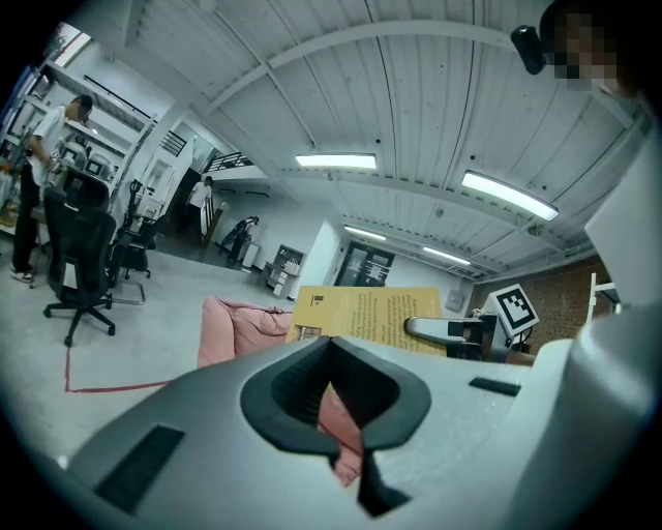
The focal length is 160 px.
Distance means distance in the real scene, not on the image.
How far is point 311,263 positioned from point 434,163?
133.88 inches

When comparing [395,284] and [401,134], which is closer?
[401,134]

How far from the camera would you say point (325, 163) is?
6.403ft

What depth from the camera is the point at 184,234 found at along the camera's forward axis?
3349 mm

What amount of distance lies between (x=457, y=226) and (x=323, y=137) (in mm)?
2961

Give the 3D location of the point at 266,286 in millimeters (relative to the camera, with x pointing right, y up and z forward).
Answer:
(-1668, -670, 4059)

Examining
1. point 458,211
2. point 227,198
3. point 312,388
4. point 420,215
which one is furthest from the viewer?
point 227,198

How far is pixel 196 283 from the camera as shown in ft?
7.380

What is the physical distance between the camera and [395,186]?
89.01 inches

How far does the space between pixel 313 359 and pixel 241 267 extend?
4424mm

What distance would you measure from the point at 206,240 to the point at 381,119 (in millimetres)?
4940

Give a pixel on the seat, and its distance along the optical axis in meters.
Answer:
[243, 323], 0.541 meters

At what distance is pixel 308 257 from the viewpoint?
13.045 ft

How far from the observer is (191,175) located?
348.7cm

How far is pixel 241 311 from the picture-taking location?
0.565 meters

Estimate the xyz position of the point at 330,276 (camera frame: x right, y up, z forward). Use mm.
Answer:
(91, -521, 5288)

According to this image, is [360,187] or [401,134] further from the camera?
[360,187]

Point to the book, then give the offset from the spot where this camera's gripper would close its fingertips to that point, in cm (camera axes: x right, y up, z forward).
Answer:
(363, 314), offset (4.8, -2.8, 12.3)

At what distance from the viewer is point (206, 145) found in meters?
3.516
